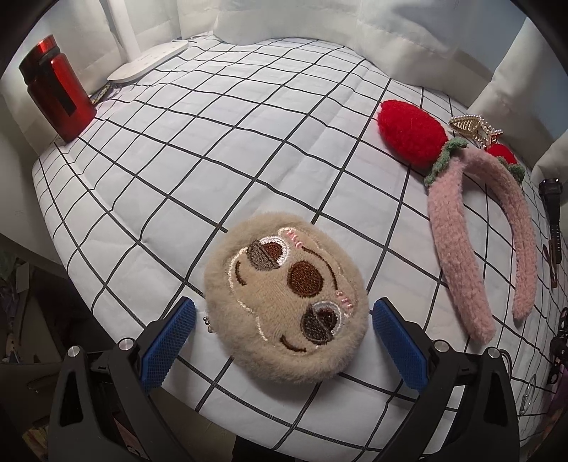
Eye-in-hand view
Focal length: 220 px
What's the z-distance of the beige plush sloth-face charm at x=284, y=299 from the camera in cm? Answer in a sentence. The depth of the beige plush sloth-face charm at x=284, y=299 is 7.3 cm.
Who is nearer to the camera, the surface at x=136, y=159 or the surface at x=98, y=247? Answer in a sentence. In the comparison between the surface at x=136, y=159 and the surface at x=98, y=247, the closer to the camera is the surface at x=98, y=247.
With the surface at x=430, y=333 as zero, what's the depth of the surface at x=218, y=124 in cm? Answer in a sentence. The distance from the camera to the surface at x=218, y=124 minus the distance to the surface at x=430, y=333 comes out to 5.6 cm.
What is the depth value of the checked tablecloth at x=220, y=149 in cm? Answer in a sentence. The checked tablecloth at x=220, y=149 sits 14.7 cm from the camera.
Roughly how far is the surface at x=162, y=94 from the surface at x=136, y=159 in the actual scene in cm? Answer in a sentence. The segment joining the surface at x=162, y=94 and the surface at x=136, y=159 has a length of 10.9 cm.
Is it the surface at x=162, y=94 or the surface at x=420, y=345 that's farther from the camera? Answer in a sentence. Ranking the surface at x=162, y=94 and the surface at x=420, y=345 by depth, the farther comes out as the surface at x=162, y=94.
